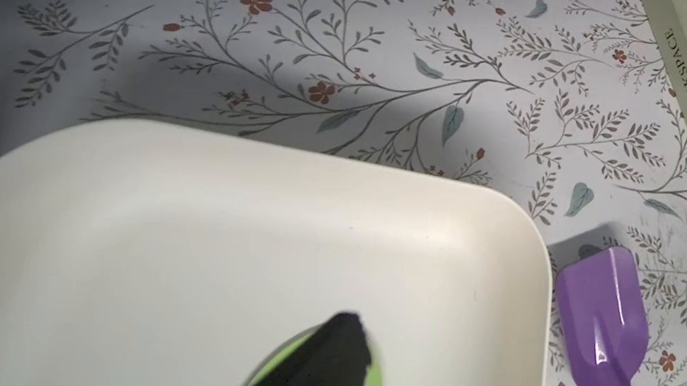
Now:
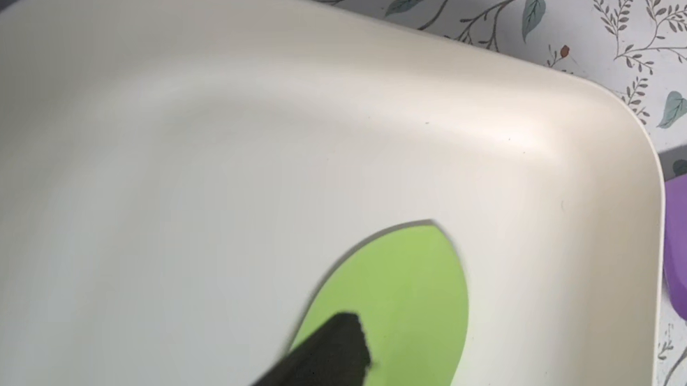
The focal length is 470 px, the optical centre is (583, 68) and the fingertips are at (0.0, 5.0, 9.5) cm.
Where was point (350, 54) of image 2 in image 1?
[281, 179]
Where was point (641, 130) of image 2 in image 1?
[534, 228]
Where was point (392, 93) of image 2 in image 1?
[318, 206]
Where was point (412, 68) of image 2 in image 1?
[336, 188]
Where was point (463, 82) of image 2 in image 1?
[380, 197]
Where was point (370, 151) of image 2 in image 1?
[296, 256]
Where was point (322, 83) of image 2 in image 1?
[255, 199]
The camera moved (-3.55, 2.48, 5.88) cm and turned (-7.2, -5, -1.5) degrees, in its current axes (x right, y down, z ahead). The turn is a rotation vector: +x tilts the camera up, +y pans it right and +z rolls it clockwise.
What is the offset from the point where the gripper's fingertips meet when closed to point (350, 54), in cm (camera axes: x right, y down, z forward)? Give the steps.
Match in image 1: (281, 179)
Lens distortion: small, but non-square pixels can throw off triangulation
Estimated depth ≈ 22.4 cm
Right of the camera = (x − centre x) × depth / focal length = (350 − 583) × 22.4 / 470 = -11.1 cm
Down from the camera = (y − centre y) × depth / focal length = (54 − 68) × 22.4 / 470 = -0.7 cm
Offset = (right, down, depth) − fingertips = (-11.1, -0.7, 22.4) − (0.0, 5.0, 9.5) = (-11.1, -5.7, 12.9) cm
Between the fingers? no
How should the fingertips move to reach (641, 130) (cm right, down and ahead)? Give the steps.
Match in image 1: (534, 228)
Lens distortion: small
Without the rotation = (534, 228) rotated by (7.2, 5, 1.5) degrees = (573, 163)
Shift in x = 573 − 641 = -68 px
Pixels from centre = 573 − 583 = -10 px
Depth = (focal length × move right − pixels from centre × move ahead) / shift = (470 × (-3.55) − (-10) × 5.88) / (-68) = (-1668.5 − (-58.8)) / (-68) = -1609.7 / (-68) = 23.7 cm
Right of the camera ≈ 3.0 cm
Down from the camera ≈ 2.9 cm
Offset = (right, down, depth) − fingertips = (3.0, 2.9, 23.7) − (0.0, 5.0, 9.5) = (3.0, -2.1, 14.2) cm
Between the fingers? no
